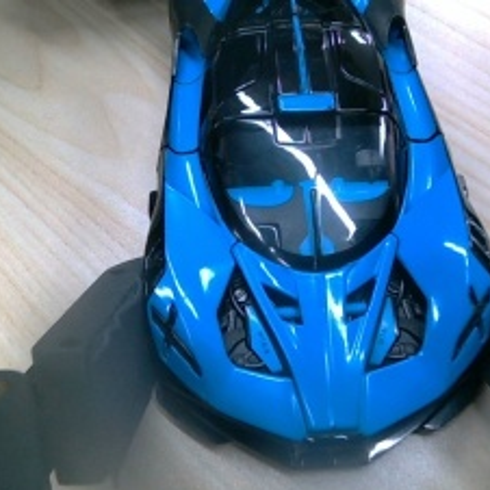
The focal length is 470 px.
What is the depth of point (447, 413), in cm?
9.1
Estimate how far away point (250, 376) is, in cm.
7.7
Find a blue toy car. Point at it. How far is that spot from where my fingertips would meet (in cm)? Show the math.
Where the fingertips would meet: at (314, 287), depth ≈ 11.2 cm
Blue toy car: at (319, 261), depth ≈ 7.8 cm
Forward = object depth - fingertip depth = 7.8 - 11.2 = -3.4 cm
Right of the fingertips ≈ -0.2 cm
Down from the fingertips ≈ -0.6 cm
Straight-line distance = sqrt(forward^2 + right^2 + down^2) = sqrt((-3.4)^2 + (-0.2)^2 + (-0.6)^2) = 3.5 cm
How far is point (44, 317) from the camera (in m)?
0.11
